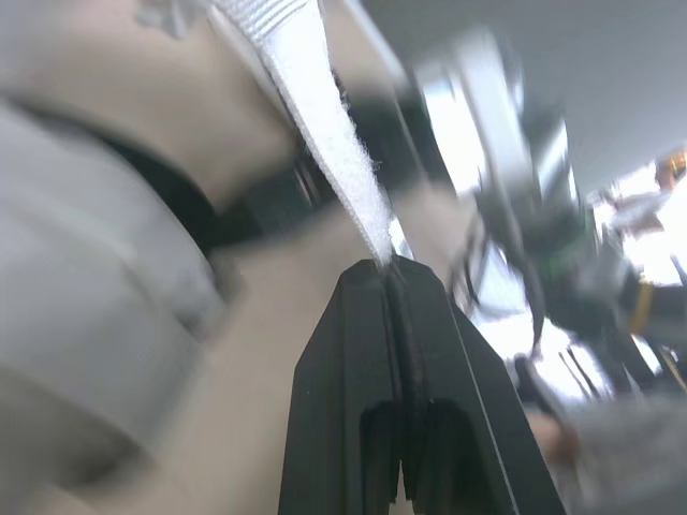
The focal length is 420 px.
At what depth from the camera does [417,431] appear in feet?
0.20

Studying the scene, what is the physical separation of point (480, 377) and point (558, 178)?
20.7 cm

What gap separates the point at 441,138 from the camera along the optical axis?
0.457 feet

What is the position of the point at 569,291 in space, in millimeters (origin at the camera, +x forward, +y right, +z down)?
(343, 183, 29)

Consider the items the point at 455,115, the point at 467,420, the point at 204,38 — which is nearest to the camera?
the point at 467,420

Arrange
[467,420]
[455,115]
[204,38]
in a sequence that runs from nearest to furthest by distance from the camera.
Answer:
1. [467,420]
2. [455,115]
3. [204,38]

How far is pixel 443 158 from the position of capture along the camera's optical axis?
0.14 metres

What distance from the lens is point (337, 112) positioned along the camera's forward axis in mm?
75

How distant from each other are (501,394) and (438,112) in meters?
0.10

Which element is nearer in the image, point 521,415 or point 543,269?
point 521,415

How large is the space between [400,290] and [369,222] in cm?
1.5

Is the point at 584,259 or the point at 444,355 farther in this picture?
the point at 584,259

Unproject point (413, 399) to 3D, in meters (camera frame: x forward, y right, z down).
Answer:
(0.060, 0.010, 0.021)

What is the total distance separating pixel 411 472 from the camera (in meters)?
0.06

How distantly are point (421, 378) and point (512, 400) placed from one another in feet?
0.04

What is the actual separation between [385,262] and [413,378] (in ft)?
0.09

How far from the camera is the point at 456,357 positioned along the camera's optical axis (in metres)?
0.06

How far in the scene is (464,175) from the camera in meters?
0.14

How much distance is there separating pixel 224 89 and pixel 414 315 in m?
0.27

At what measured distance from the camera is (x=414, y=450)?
2.46 inches

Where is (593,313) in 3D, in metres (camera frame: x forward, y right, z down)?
(0.353, 0.208, 0.049)

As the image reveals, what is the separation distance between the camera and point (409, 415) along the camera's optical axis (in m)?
0.06

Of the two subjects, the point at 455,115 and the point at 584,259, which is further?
the point at 584,259
